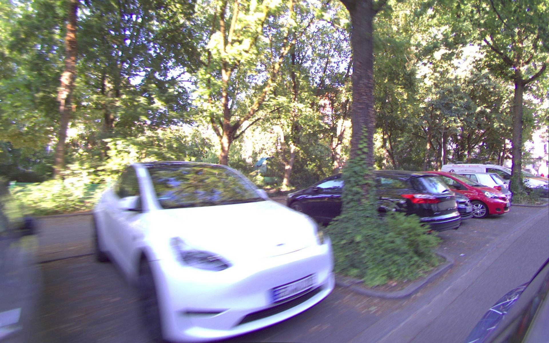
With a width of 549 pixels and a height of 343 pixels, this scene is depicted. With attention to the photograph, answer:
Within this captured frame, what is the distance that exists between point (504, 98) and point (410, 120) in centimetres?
1068

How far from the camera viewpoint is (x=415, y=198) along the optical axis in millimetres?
5522

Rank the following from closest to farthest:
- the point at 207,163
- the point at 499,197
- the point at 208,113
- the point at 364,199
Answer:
the point at 207,163 < the point at 364,199 < the point at 499,197 < the point at 208,113

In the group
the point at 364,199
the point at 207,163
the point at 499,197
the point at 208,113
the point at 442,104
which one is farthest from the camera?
the point at 442,104

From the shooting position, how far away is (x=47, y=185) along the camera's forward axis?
10052mm

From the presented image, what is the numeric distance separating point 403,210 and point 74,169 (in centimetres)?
1124

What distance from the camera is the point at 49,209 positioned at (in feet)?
29.4

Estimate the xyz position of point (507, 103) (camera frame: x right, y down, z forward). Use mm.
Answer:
(19570, -5173, 23452)

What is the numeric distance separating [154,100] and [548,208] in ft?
52.1

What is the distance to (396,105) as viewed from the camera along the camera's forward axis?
784 inches

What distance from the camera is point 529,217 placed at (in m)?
8.64

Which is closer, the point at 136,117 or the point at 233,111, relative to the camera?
the point at 136,117

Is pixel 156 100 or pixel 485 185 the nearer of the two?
pixel 485 185

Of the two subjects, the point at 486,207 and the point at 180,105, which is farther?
the point at 180,105

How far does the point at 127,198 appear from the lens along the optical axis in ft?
12.1

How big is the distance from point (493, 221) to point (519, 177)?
653 centimetres

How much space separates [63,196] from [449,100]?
86.2 feet

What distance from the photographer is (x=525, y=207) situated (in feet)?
35.6

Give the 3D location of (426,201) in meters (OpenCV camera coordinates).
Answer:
(2.99, 0.61, 5.44)

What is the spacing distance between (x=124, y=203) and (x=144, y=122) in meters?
9.68

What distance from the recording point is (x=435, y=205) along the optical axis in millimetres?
5306

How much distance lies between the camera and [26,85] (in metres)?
13.0

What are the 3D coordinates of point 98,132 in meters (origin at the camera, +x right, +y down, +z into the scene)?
(-7.47, -1.48, 12.32)
